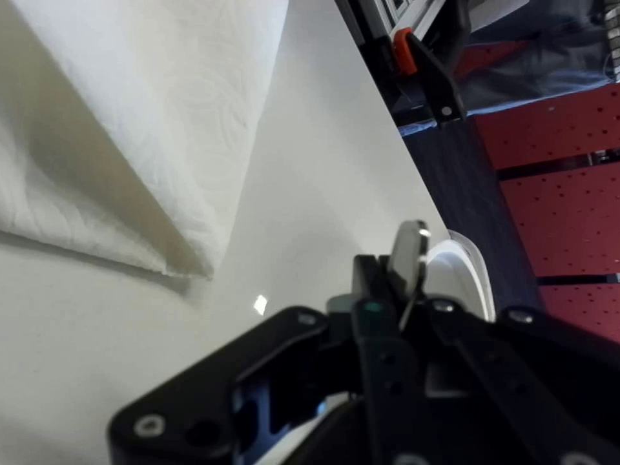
Camera distance of the point at 585,230 in centimetres? Roughly is fine. -> 401 cm
does the spoon handle near 408,258 sit further than 10 cm away from the lens -> Yes
How far from the camera would you say the point at 367,352 is in centimetres? Roughly is fine. -> 10 cm
Of the point at 68,403 and the point at 292,33, which has the smaller depth? -> The point at 68,403
Tell me if the point at 282,222 is beyond 40 cm from the camera. -> No
Let me check the distance from the spoon handle near 408,258 to the point at 282,222. I need it in centimetres. Roughly is fine. -> 14 cm
